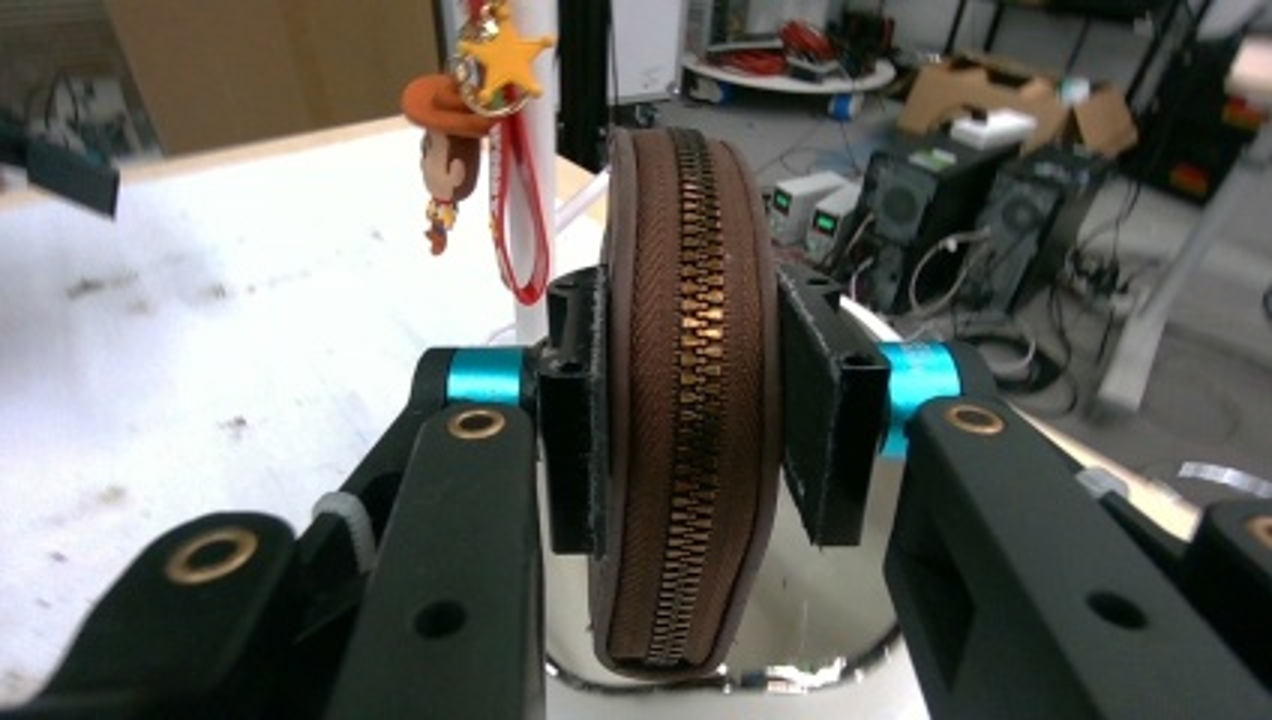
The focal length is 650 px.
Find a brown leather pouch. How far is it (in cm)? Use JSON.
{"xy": [694, 433], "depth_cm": 9.4}
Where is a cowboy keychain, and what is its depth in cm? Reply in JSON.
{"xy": [496, 88], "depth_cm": 20.7}
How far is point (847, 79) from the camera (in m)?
2.637
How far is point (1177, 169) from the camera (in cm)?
208.9
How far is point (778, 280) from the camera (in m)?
0.107
